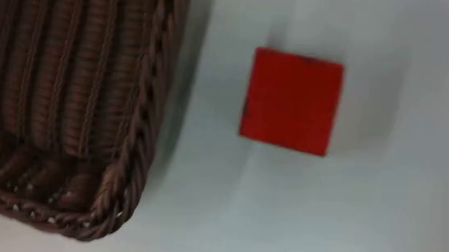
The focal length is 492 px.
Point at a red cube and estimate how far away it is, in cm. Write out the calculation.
Location: (292, 100)
Endpoints: (281, 147), (302, 55)
Span in the image = sqrt((302 - 281)**2 + (147 - 55)**2) = 94 px
Actual span ~ 4.9 cm
Depth = focal length * actual span / span in the image = 492 * 4.9 / 94 = 25.6 cm
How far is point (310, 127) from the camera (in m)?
0.259
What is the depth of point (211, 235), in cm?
31.9
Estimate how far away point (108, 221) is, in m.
0.267
